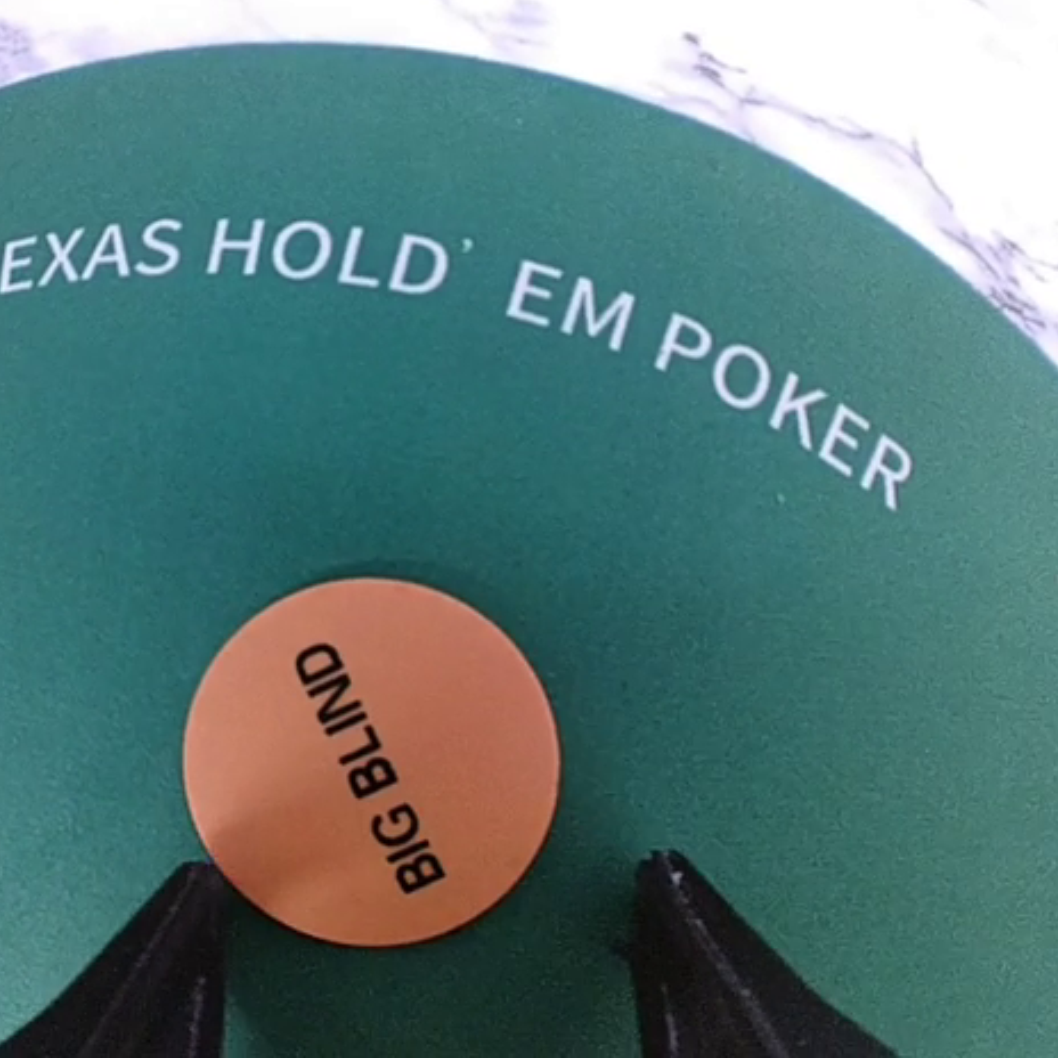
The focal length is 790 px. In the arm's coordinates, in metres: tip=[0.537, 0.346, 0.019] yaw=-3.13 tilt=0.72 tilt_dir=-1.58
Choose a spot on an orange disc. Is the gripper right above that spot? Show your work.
Orange disc: pixel (372, 758)
Spot straight below the gripper: (432, 903)
Offset right in the image ~ -0.008 m
Offset up in the image ~ 0.020 m
Image right, in the arm's axes = (cos(yaw), sin(yaw)) = (cos(-3.13), sin(-3.13)) = (-1.000, -0.012)
Image up, in the arm's axes = (-sin(yaw), cos(yaw)) = (0.012, -1.000)
Move = offset right * image right + offset up * image up = -0.008 * (-1.000, -0.012) + 0.020 * (0.012, -1.000) = (0.008, -0.020) m
New position = tip + move = (0.537, 0.346) + (0.008, -0.020) = (0.545, 0.326) m
Length of the move = sqrt(0.008**2 + (-0.020)**2) = 0.022 m
Lined up (within 0.02 m)? 0.022 >= 0.02, so no
